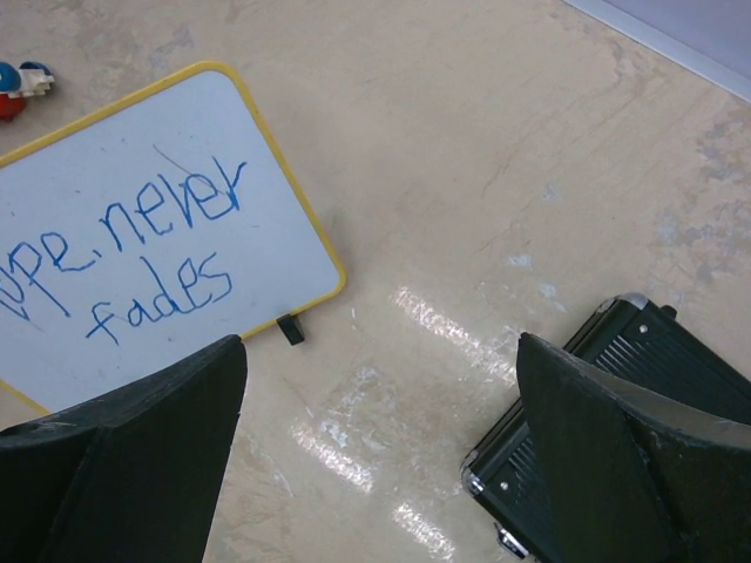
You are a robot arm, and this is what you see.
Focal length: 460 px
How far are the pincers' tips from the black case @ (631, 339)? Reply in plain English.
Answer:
The Euclidean distance from the gripper fingertips to the black case is 27.6cm.
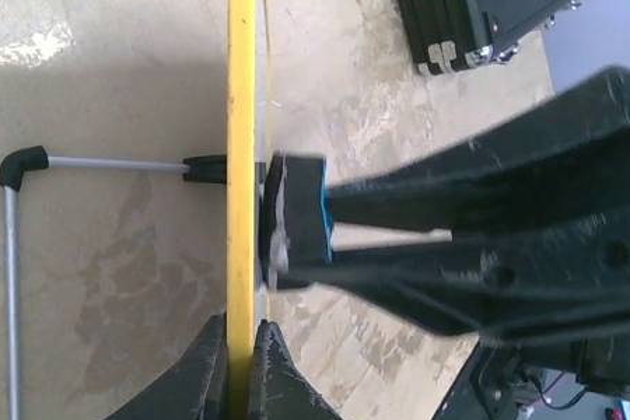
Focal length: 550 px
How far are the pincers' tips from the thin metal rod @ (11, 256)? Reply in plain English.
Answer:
The Euclidean distance from the gripper fingertips to the thin metal rod @ (11, 256) is 15.0cm.
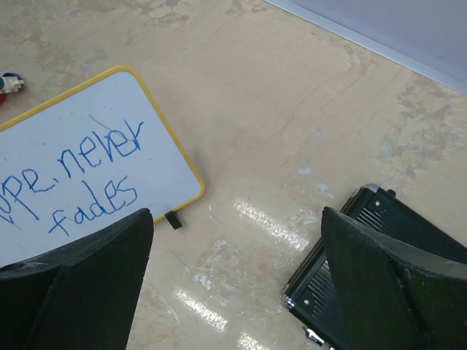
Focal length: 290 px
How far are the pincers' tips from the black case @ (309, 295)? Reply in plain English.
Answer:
The Euclidean distance from the gripper fingertips to the black case is 26.1cm.
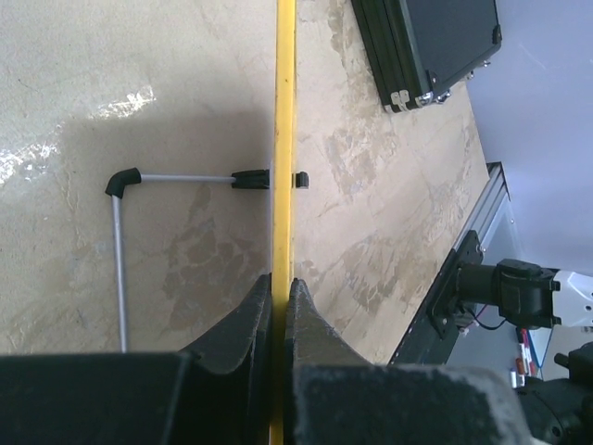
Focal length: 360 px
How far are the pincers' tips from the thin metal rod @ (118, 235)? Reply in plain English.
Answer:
The Euclidean distance from the gripper fingertips to the thin metal rod @ (118, 235) is 15.5cm.
